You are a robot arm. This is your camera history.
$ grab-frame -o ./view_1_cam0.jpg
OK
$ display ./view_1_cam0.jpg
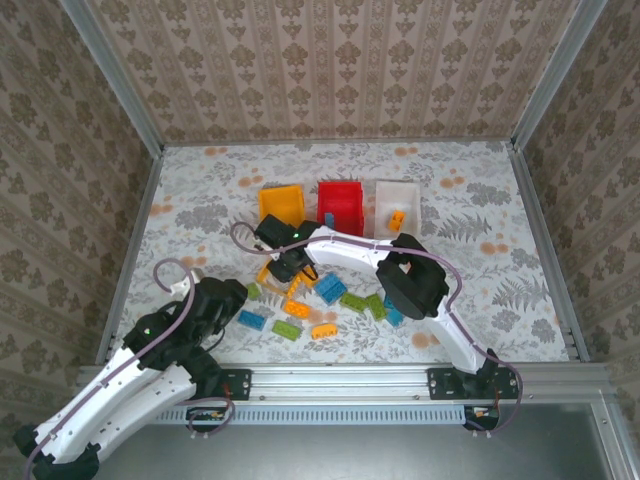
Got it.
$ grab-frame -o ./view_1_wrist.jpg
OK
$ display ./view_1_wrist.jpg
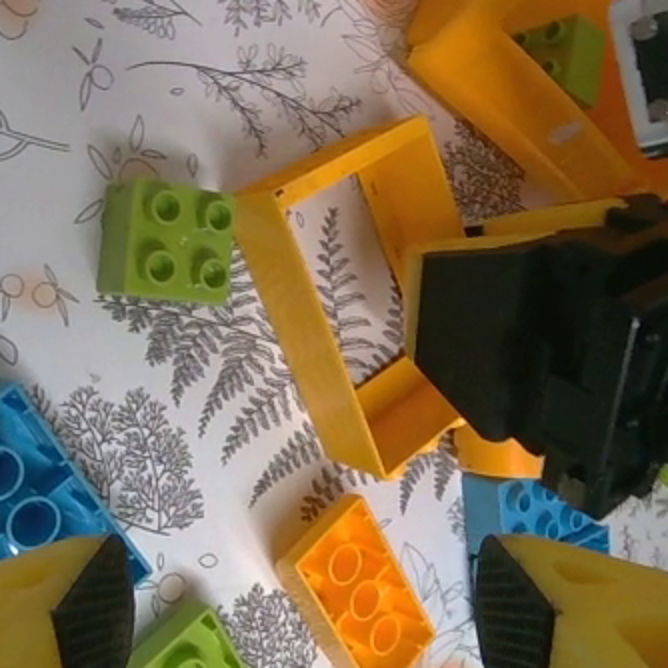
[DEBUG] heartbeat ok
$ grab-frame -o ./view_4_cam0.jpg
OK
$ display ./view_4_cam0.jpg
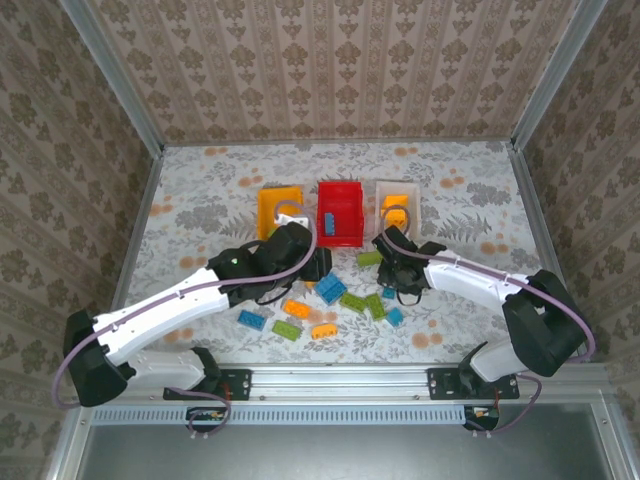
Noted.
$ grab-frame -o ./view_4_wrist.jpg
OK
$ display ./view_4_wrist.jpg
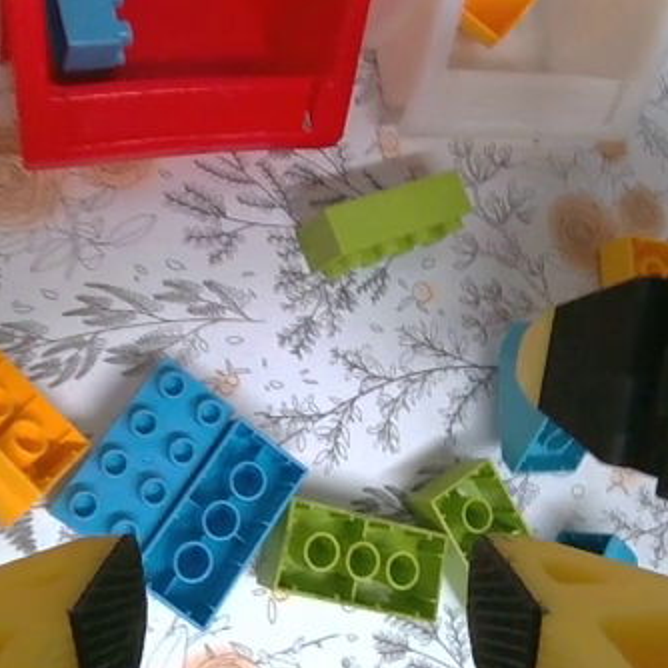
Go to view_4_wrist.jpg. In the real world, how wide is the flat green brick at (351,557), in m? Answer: My estimate is 0.03m.
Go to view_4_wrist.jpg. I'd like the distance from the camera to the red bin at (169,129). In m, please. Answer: Roughly 0.27m from the viewpoint.
